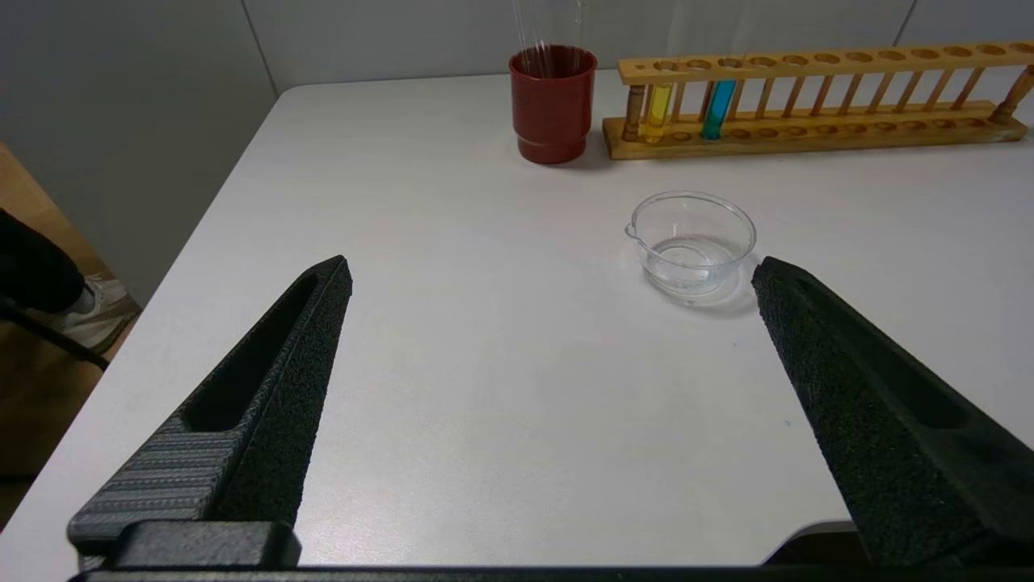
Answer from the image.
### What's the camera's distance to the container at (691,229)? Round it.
43 centimetres.

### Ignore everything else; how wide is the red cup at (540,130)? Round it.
7 centimetres.

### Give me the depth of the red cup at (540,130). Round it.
49 centimetres.

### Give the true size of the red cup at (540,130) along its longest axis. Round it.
11 centimetres.

